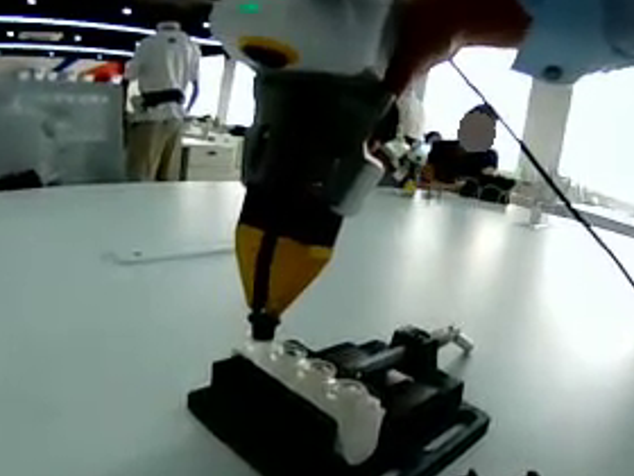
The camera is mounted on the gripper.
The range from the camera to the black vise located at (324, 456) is 20.3 cm.
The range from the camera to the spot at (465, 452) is 25.7 cm.
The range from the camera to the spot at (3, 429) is 21.8 cm.
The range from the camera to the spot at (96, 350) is 32.7 cm.
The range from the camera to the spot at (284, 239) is 25.4 cm.
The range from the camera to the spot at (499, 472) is 23.8 cm.
